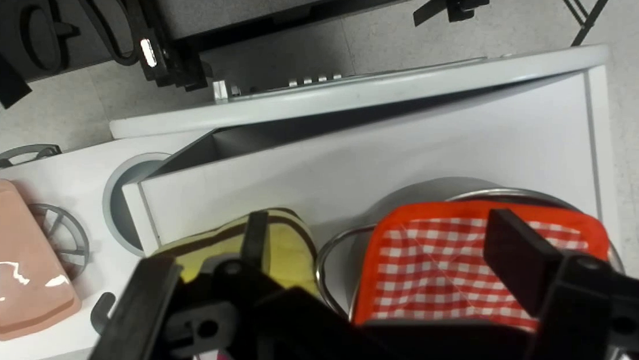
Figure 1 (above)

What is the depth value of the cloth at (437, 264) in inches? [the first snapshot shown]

6.9 inches.

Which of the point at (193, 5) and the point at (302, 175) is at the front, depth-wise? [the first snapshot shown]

The point at (302, 175).

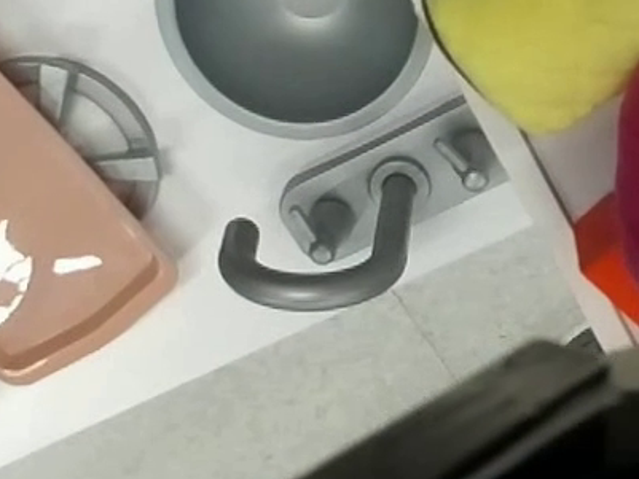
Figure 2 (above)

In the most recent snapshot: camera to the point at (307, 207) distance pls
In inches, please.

29.5 inches.

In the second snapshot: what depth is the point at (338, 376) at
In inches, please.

54.4 inches.

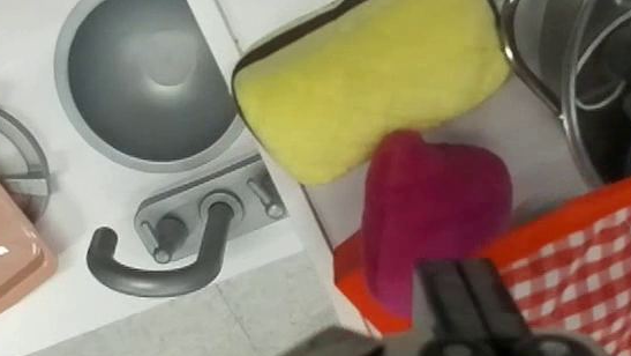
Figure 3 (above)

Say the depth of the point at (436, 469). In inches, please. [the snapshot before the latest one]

4.1 inches.

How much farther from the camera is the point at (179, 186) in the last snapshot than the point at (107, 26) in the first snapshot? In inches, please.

16.4 inches.

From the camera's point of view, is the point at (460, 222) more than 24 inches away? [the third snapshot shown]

Nope.

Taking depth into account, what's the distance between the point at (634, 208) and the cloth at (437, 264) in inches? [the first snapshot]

48.4 inches.

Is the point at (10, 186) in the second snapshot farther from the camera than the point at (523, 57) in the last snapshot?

Yep.

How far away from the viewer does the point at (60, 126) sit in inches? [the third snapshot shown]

28.8 inches.

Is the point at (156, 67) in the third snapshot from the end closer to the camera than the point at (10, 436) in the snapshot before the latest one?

Yep.

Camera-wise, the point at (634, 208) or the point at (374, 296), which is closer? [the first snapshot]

The point at (374, 296).

